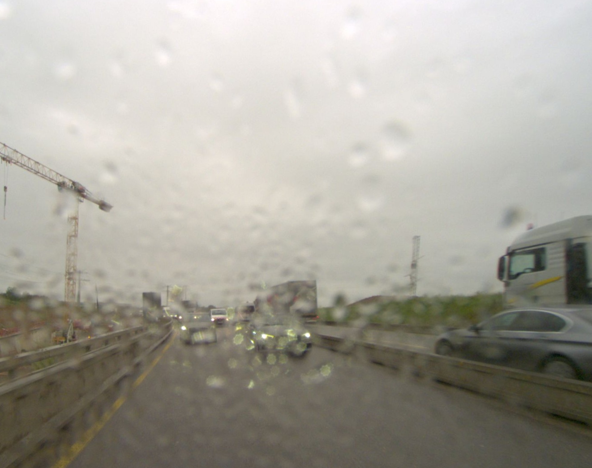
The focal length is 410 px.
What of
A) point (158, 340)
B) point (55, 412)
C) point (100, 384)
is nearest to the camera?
point (55, 412)

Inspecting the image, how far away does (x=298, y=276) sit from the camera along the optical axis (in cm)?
3530

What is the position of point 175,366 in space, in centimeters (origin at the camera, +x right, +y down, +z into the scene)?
(-363, 389, 1133)

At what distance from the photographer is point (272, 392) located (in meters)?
7.83

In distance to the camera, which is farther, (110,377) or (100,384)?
(110,377)

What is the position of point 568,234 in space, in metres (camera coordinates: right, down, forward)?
(6.06, 0.16, 11.31)

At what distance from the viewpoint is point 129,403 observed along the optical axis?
6.54m

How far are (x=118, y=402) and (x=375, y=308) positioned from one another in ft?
143

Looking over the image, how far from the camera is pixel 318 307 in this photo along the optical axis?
3530 centimetres

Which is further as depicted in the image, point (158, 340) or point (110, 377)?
point (158, 340)

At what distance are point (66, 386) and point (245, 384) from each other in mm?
4453

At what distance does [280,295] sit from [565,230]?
30.1m

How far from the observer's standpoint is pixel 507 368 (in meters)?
8.15

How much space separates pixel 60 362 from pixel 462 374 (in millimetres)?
7365

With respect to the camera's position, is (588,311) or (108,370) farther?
(588,311)

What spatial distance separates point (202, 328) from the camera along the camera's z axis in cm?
1823

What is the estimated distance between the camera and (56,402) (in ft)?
14.9

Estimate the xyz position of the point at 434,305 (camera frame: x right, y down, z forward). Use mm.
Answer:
(11707, 6598, 39571)

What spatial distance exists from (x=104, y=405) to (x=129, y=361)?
3418mm

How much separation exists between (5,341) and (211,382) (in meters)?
77.9

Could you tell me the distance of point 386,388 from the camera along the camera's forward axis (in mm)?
8299

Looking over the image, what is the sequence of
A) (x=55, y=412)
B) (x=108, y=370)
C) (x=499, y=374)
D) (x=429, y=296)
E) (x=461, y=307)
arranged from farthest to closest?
(x=429, y=296), (x=461, y=307), (x=499, y=374), (x=108, y=370), (x=55, y=412)

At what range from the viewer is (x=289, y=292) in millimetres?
36746
